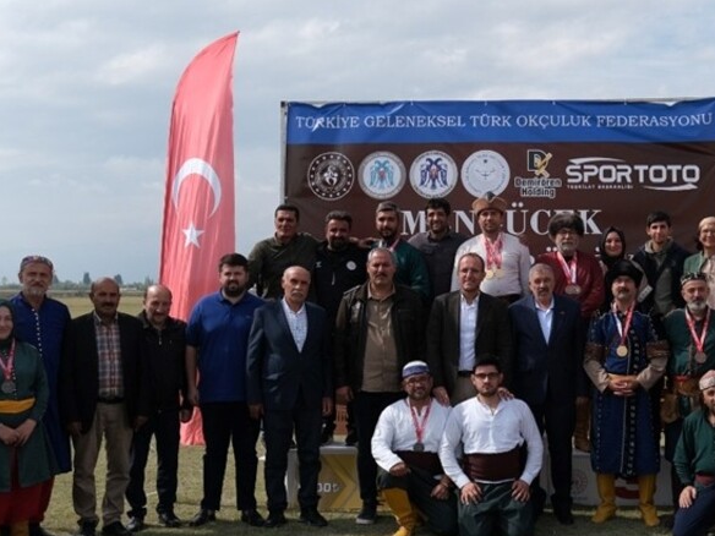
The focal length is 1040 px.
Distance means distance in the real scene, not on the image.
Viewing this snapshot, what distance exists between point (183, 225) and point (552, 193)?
11.3 ft

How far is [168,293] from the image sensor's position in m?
6.85

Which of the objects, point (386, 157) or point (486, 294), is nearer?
point (486, 294)

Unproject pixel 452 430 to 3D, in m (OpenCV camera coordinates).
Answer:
(0.58, 0.99, 6.34)

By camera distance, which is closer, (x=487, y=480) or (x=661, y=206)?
(x=487, y=480)

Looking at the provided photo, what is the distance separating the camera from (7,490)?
5.92 m

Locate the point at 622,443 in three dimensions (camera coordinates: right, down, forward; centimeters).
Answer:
(167, 111, 639)

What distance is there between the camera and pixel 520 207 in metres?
8.55

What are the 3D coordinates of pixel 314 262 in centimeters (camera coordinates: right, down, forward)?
(-29, -4, 744)

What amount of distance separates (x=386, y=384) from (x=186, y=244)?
373cm

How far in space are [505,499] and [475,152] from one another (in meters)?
3.49

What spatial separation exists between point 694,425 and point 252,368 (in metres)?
2.73

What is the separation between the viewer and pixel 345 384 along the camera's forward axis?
6.74 meters

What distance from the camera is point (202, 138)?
9.83 metres

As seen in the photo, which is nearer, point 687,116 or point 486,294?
point 486,294

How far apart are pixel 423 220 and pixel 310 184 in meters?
0.98

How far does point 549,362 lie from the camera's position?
6.50m

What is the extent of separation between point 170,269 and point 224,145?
1242 mm

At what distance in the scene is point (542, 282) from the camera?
6.47 meters

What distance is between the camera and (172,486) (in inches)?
266

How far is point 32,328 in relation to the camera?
6.42m
